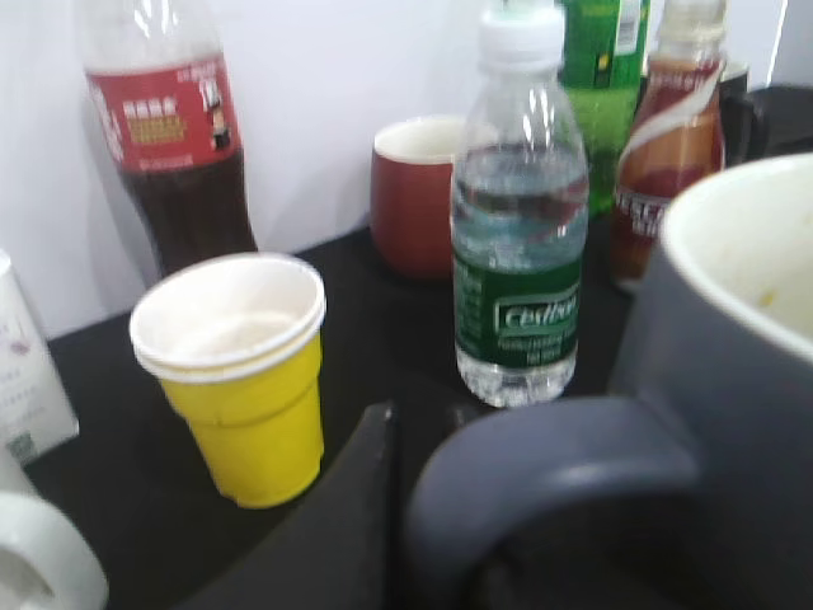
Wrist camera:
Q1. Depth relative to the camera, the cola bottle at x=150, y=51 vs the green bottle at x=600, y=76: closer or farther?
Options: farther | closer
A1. closer

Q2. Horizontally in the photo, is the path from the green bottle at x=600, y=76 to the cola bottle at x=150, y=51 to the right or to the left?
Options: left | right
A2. left

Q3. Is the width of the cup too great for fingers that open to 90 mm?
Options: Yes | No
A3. No

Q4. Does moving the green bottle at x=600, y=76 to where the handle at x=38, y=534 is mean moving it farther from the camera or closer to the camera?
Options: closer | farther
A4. closer

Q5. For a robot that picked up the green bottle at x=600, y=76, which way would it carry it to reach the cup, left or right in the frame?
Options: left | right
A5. left

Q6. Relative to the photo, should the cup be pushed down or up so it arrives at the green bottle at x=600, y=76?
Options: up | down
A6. up

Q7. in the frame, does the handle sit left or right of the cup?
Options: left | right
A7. left

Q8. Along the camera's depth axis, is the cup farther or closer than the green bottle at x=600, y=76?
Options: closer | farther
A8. closer

